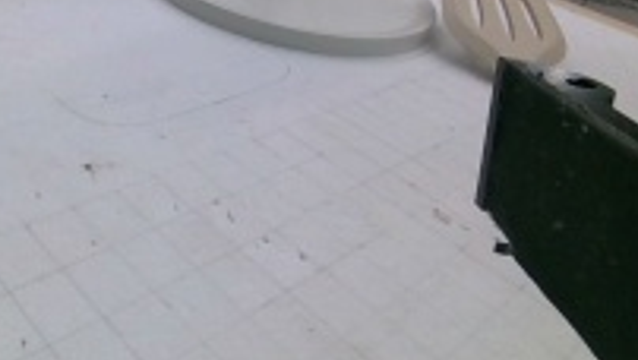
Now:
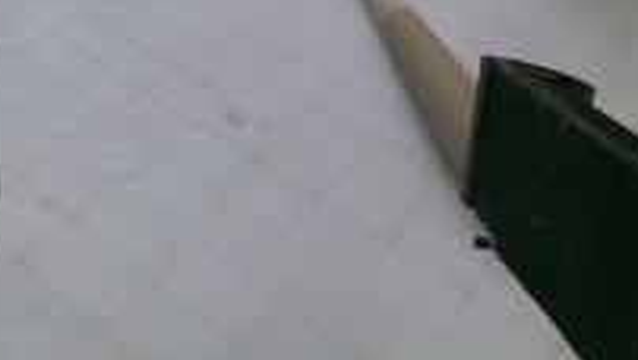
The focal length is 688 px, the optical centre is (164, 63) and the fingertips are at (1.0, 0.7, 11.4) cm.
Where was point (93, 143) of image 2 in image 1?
[329, 217]
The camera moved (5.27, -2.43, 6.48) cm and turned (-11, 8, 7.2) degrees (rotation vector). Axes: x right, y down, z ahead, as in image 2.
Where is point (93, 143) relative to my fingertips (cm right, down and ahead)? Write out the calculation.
In image 1: (329, 217)
Lens distortion: small
With the camera's turn undone = (329, 217) rotated by (11, -8, -7.2) degrees = (237, 66)
Shift in x = 237 - 93 = 144 px
Pixels from centre = 237 - 164 = 73 px
Depth = (focal length * move right - pixels from centre * move ahead) / shift = (688 * 5.27 - 73 * 6.48) / 144 = (3625.76 - 473.04) / 144 = 3152.72 / 144 = 21.9 cm
Right of the camera = (x - centre x) * depth / focal length = (93 - 164) * 21.9 / 688 = -2.3 cm
Down from the camera = (y - centre y) * depth / focal length = (143 - 63) * 21.9 / 688 = 2.5 cm
Offset = (right, down, depth) - fingertips = (-2.3, 2.5, 21.9) - (1.0, 0.7, 11.4) = (-3.3, 1.8, 10.5) cm
Would the fingertips close on that exact spot? no
